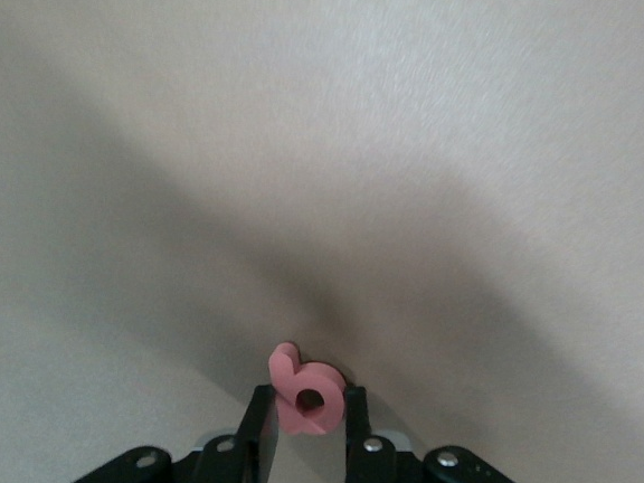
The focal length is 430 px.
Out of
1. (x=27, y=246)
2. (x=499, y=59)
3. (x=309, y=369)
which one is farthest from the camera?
(x=27, y=246)

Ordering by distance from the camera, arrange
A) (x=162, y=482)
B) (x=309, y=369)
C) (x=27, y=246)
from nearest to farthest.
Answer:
(x=162, y=482) → (x=309, y=369) → (x=27, y=246)

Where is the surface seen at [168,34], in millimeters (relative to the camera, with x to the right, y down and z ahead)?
(-51, -69, 147)

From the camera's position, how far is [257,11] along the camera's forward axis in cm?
14.1

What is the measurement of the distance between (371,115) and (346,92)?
0.037 ft

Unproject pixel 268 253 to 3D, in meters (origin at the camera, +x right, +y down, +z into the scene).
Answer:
(-0.019, 0.004, 0.155)

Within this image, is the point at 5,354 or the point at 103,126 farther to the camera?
the point at 5,354

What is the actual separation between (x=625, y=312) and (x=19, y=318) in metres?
0.227

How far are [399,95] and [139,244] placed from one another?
107 millimetres

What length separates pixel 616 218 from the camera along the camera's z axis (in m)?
0.133

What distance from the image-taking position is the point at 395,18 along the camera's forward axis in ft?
0.438

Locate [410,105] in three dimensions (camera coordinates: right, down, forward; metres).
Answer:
(0.028, -0.043, 0.137)

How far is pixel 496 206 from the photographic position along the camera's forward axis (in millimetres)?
138

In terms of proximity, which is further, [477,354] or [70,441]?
[70,441]

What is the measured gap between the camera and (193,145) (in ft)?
0.500

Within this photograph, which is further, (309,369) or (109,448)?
(109,448)

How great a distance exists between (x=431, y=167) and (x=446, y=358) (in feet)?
0.219

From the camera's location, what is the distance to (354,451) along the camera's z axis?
0.374 ft

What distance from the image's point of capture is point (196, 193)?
6.12 inches

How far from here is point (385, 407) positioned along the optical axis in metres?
0.158

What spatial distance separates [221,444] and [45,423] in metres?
0.117

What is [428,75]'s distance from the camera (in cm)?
13.5

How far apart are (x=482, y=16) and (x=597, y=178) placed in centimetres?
6.1
